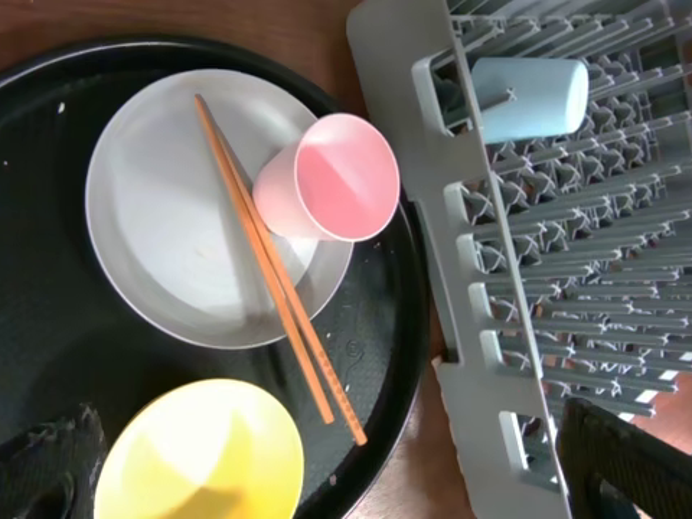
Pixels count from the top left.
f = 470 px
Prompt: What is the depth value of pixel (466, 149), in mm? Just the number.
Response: 351

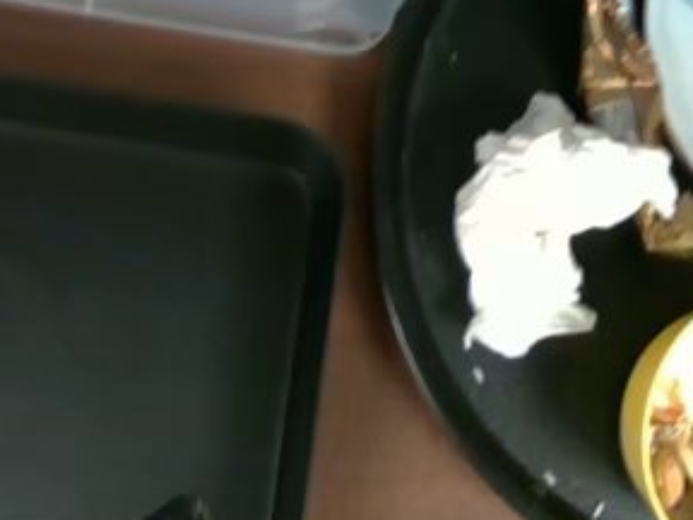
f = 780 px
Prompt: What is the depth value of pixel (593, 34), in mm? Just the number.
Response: 300

